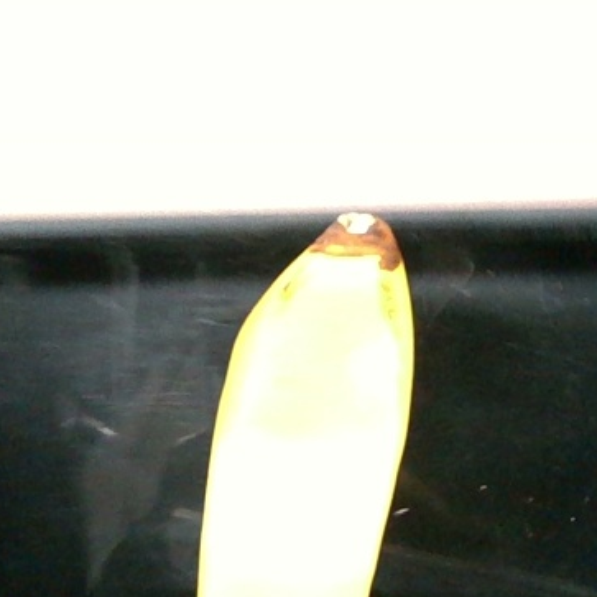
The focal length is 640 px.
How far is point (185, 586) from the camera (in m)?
0.264
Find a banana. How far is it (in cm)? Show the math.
Location: (311, 428)
Edge pixels: (207, 480), (387, 510)
Apparent size = sqrt((387 - 207)^2 + (510 - 480)^2) = 182 px
Actual size ≈ 3.4 cm
Distance from the camera = focal length * actual size / apparent size = 640 * 3.4 / 182 = 12.0 cm
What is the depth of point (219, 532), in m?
0.118
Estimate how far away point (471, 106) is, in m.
0.210
